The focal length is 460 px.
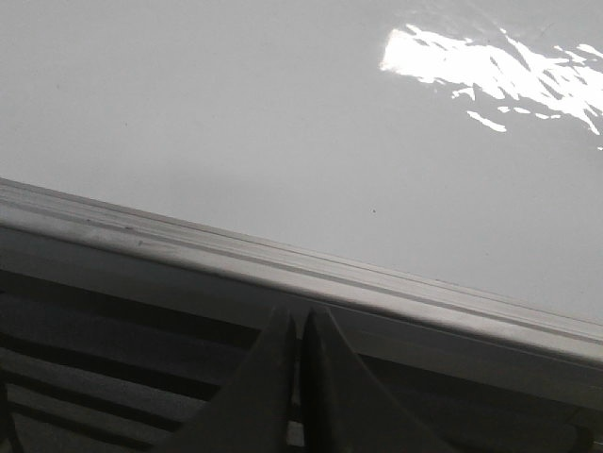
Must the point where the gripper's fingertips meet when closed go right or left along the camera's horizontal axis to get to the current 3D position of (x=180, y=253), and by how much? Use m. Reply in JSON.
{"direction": "left", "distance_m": 0.049}

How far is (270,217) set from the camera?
19.6cm

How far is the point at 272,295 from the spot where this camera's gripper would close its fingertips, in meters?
0.07

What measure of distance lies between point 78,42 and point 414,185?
0.15m

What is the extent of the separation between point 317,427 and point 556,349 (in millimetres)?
154

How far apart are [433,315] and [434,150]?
0.231 ft

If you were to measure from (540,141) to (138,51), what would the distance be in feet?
0.58

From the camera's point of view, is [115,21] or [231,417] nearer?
[231,417]

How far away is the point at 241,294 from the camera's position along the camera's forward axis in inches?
7.31

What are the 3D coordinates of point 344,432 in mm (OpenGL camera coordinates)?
(6, -31, -65)

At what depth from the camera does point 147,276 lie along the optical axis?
185 mm

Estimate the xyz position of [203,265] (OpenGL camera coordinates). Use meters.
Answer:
(-0.039, -0.023, -0.186)

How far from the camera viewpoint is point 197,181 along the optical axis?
19.5 cm

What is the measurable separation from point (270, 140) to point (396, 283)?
8.1 centimetres

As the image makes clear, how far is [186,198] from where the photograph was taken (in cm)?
19.4

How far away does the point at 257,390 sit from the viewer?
0.250ft

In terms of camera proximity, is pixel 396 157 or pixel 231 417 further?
pixel 396 157

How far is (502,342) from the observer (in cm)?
19.5

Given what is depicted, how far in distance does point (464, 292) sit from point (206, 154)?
0.406ft

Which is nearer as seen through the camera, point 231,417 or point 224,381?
point 231,417

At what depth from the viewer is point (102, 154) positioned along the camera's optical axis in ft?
0.64

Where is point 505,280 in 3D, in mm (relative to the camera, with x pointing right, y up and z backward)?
(87, -31, -200)

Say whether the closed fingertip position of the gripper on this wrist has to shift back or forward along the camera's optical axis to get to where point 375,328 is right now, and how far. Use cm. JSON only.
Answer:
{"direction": "forward", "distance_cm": 7.4}

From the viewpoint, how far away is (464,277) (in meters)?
0.20

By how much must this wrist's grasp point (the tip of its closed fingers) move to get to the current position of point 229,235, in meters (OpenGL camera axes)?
(-0.030, 0.021, -0.077)
